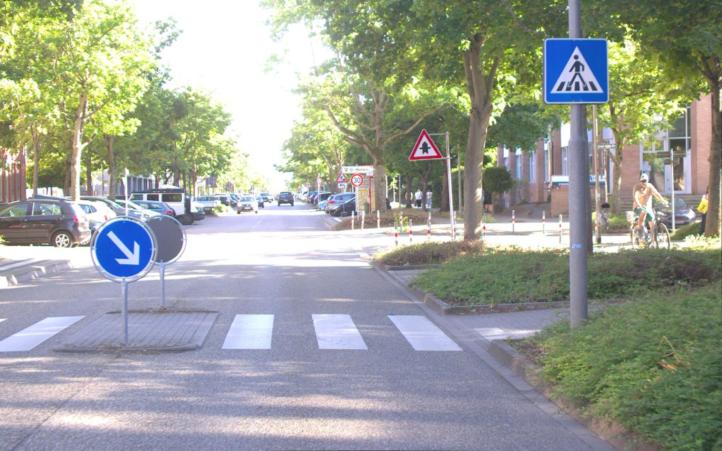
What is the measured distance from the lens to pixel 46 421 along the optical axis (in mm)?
8784

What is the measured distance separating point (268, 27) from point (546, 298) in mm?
47822

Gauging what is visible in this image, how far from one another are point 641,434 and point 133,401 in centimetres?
399

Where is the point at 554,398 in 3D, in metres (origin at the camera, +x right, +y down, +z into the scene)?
(1.56, 1.41, 10.26)

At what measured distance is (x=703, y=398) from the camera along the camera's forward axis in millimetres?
7231

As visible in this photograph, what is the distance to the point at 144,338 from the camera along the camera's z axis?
1330 cm

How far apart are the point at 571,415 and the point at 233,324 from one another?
284 inches

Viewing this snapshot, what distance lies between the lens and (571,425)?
29.8ft

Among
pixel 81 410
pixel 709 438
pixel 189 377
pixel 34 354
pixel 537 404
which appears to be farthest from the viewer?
pixel 34 354

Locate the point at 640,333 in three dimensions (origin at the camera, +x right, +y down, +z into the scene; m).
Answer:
(2.10, 0.83, 9.58)

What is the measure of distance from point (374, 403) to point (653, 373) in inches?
96.6

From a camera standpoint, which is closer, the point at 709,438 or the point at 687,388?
the point at 709,438

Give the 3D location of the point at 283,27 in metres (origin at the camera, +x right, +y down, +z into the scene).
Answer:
(-3.27, -8.38, 56.22)

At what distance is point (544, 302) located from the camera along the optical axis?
17726 mm

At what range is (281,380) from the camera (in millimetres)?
11075

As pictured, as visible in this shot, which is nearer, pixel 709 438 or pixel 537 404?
pixel 709 438

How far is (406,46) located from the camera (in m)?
32.5

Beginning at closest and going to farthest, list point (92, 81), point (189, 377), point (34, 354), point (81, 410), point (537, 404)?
point (81, 410) → point (537, 404) → point (189, 377) → point (34, 354) → point (92, 81)

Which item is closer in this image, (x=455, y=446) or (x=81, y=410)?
(x=455, y=446)

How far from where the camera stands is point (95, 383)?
10.8m

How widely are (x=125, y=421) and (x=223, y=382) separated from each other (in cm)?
207

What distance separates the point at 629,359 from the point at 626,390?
0.35 metres

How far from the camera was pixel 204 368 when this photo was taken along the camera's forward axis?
1243 centimetres
